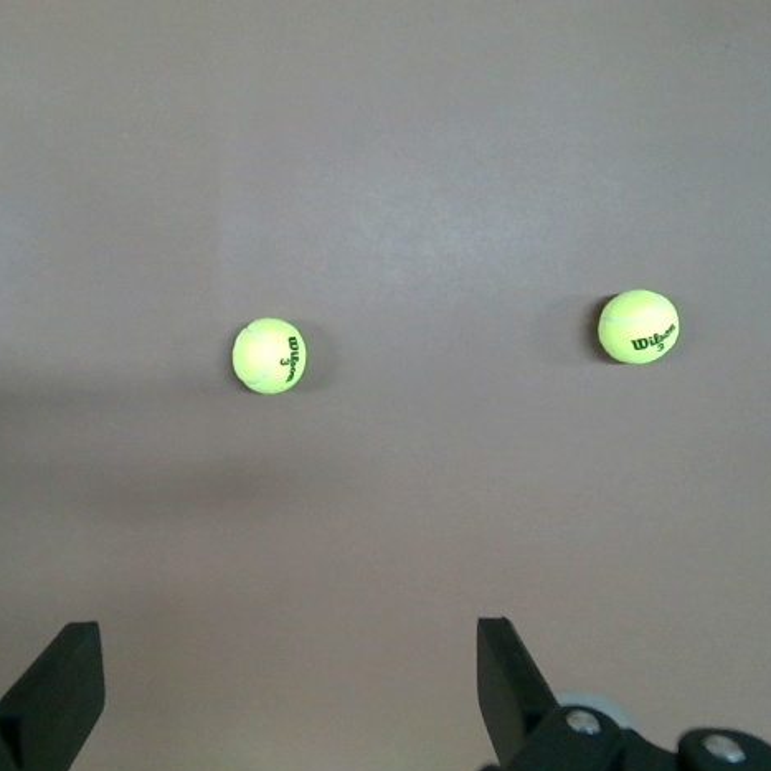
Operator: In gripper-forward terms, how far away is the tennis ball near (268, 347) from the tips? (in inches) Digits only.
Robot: 15.9
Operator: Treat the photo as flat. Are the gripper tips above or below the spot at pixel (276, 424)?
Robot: below
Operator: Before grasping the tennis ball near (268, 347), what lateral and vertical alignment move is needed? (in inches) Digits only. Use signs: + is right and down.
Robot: (-1.6, -2.3)
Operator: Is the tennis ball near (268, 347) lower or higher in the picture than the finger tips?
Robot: higher
